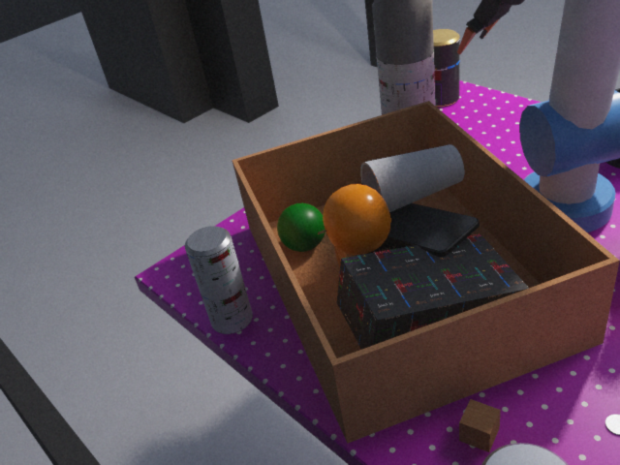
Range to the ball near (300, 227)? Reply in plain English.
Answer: The camera is separated from the ball near (300, 227) by 84.6 cm.
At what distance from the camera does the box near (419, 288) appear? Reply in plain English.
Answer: The box near (419, 288) appears at a camera distance of 65.8 cm.
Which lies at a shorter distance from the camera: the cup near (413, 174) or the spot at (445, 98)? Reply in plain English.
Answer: Comparing the cup near (413, 174) with the spot at (445, 98), the nearer to the camera is the cup near (413, 174).
